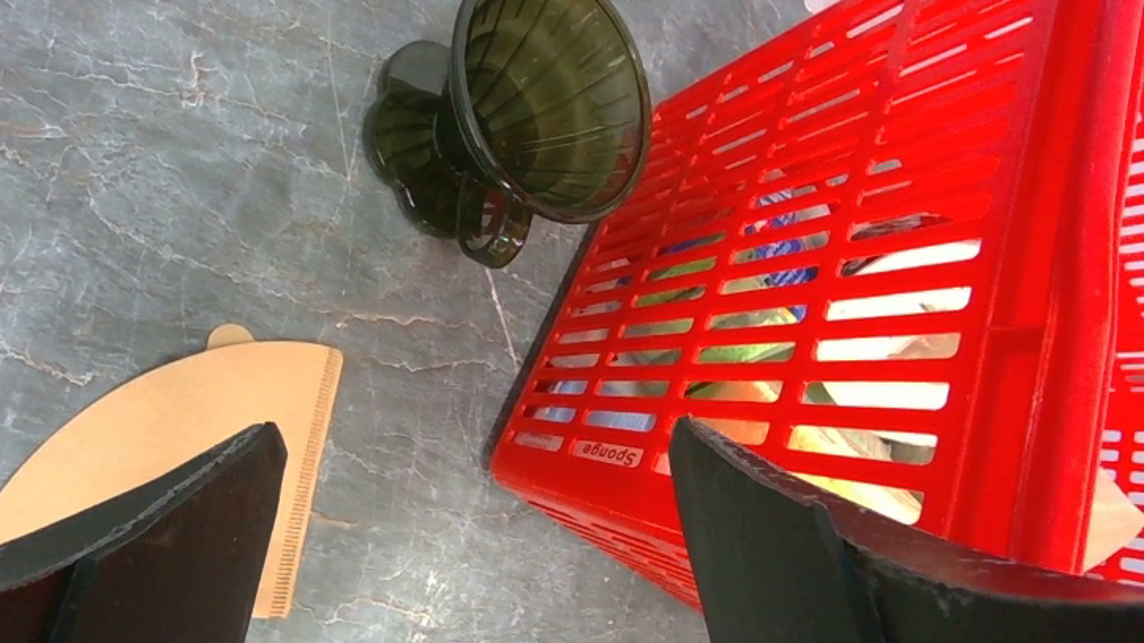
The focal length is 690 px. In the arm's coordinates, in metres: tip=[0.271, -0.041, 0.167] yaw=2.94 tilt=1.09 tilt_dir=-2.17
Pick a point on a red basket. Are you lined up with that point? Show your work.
Red basket: pixel (918, 131)
Spot straight below the gripper: (245, 426)
Gap right in the picture ≈ 0.158 m
Gap up in the picture ≈ 0.098 m
Picture right, in the arm's axes = (cos(yaw), sin(yaw)) = (cos(2.94), sin(2.94)) = (-0.980, 0.200)
Picture up, in the arm's axes = (-sin(yaw), cos(yaw)) = (-0.200, -0.980)
Move = gap right × picture right + gap up × picture up = 0.158 × (-0.980, 0.200) + 0.098 × (-0.200, -0.980) = (-0.174, -0.064) m
Goal = tip + move = (0.271, -0.041) + (-0.174, -0.064) = (0.097, -0.105) m
Distance to move = √((-0.174)² + (-0.064)²) = 0.185 m
Lined up (within 0.02 m)? 0.185 ≥ 0.02, so no
